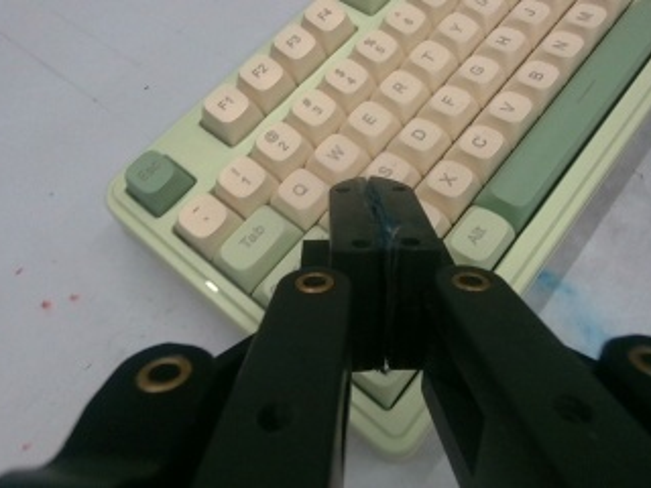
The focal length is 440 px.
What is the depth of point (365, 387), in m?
0.128
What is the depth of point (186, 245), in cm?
15.2
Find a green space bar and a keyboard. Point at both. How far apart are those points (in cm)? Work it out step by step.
Green space bar: at (513, 194), depth ≈ 14.4 cm
Keyboard: at (479, 100), depth ≈ 16.5 cm
Difference in the image plane ≈ 3.8 cm
Depth difference = 16.5 - 14.4 = 2.1 cm
Total distance = √(difference in the image plane² + depth difference²) = √(3.8² + 2.1²) = 4.3 cm
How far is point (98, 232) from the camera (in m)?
0.193
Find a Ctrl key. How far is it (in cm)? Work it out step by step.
Location: (159, 181)
Opposite edges: (135, 161), (176, 201)
Apparent size = √((176 - 135)² + (201 - 161)²) = 57 px
Real size ≈ 1.9 cm
Depth = focal length × real size / apparent size = 440 × 1.9 / 57 = 14.7 cm
